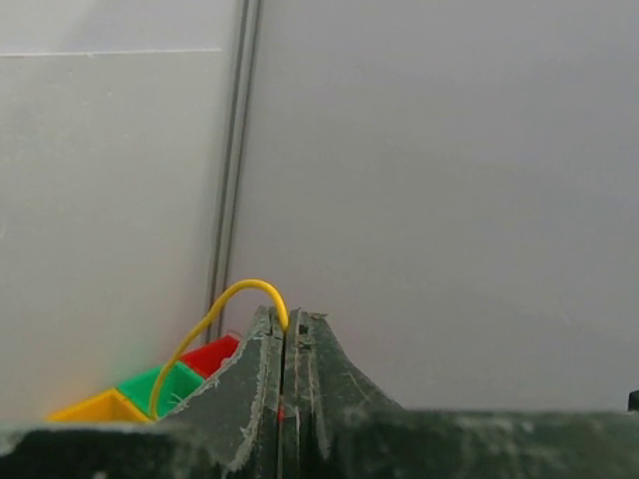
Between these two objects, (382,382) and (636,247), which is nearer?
(636,247)

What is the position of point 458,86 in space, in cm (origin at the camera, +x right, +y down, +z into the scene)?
(18.9, -20.9, 83.5)

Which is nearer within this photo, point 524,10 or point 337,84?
point 524,10

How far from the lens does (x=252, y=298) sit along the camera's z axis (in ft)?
3.680

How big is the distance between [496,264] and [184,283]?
522 millimetres

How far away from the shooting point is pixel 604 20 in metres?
0.736

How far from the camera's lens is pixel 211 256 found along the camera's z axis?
110.9cm

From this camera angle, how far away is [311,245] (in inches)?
40.12

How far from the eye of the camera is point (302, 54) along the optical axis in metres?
0.926

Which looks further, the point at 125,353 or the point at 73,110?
the point at 125,353

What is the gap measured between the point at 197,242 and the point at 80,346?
0.272 metres

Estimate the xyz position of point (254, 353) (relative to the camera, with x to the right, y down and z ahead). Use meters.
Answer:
(-0.012, 0.020, 0.108)

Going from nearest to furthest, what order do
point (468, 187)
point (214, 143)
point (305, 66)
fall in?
point (468, 187)
point (305, 66)
point (214, 143)

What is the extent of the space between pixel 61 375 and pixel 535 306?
68.3cm

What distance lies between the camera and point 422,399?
100.9cm

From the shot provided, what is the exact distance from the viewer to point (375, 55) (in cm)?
87.6

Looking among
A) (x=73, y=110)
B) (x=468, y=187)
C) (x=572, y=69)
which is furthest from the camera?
(x=468, y=187)

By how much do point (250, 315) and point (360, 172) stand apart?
1.206 feet

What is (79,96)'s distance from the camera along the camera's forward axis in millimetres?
719

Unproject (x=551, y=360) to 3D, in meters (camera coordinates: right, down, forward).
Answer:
(0.337, 0.176, 0.890)

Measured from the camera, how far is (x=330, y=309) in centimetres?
104.1

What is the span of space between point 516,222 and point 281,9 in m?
0.471

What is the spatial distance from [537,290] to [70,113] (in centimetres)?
66.3
